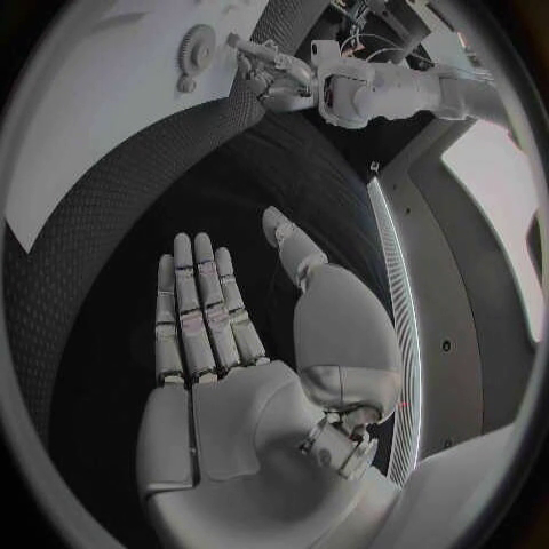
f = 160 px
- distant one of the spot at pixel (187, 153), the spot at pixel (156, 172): the spot at pixel (187, 153)
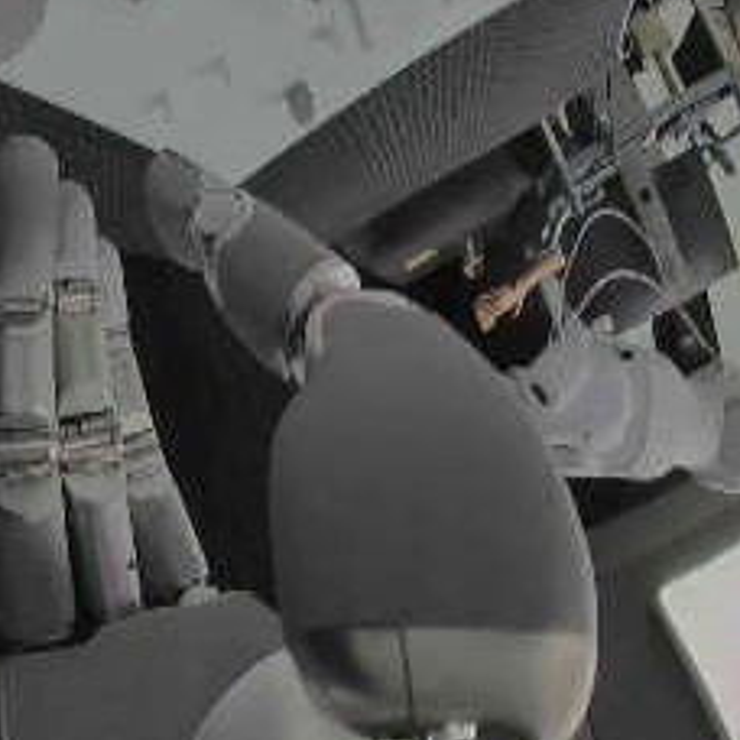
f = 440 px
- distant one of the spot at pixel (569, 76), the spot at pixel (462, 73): the spot at pixel (569, 76)
